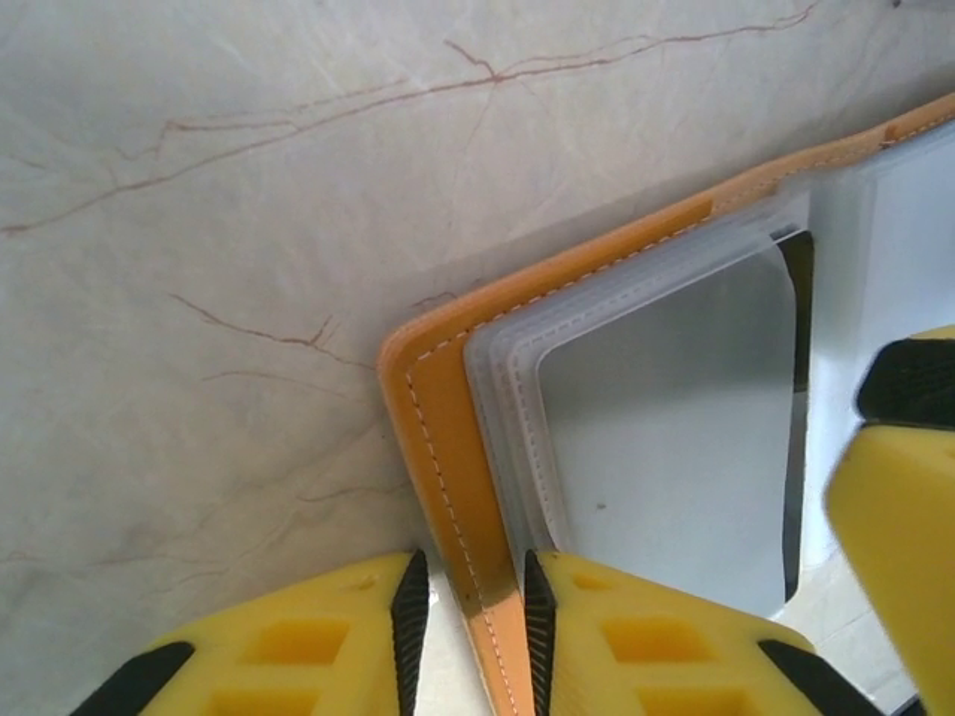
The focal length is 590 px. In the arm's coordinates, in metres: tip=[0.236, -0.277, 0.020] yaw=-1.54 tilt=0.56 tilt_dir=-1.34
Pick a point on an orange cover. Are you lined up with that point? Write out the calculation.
Orange cover: pixel (423, 376)
Where the gripper would land: (474, 581)
Offset right in the image ≈ -0.008 m
Offset up in the image ≈ 0.036 m
Image right, in the arm's axes = (cos(yaw), sin(yaw)) = (cos(-1.54), sin(-1.54)) = (0.031, -1.000)
Image up, in the arm's axes = (-sin(yaw), cos(yaw)) = (1.000, 0.031)
Move = offset right × image right + offset up × image up = -0.008 × (0.031, -1.000) + 0.036 × (1.000, 0.031) = (0.036, 0.009) m
Target = tip + move = (0.236, -0.277) + (0.036, 0.009) = (0.272, -0.268) m
Length of the move = √(0.036² + 0.009²) = 0.037 m
Lined up (within 0.02 m)? 0.037 ≥ 0.02, so no
